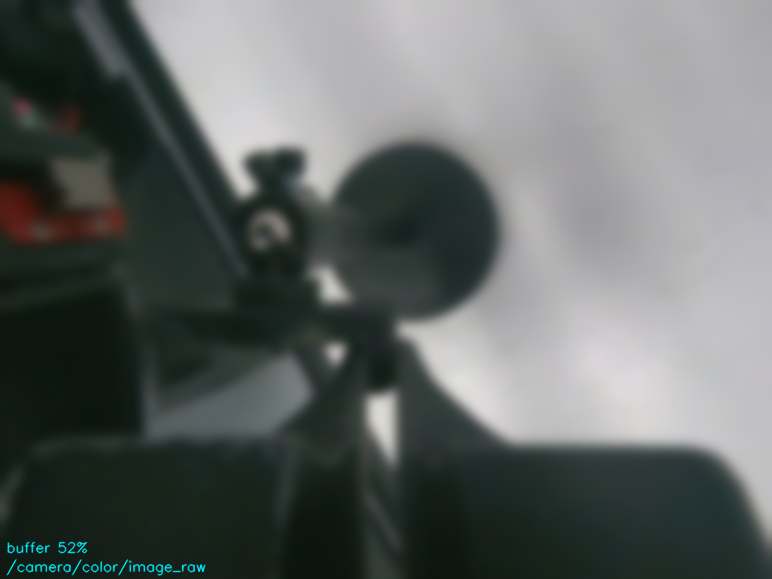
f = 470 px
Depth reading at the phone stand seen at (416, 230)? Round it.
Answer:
Somewhere near 0.30 metres.
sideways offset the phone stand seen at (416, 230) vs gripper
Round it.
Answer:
0.02 metres to the right to line up with the phone stand seen at (416, 230).
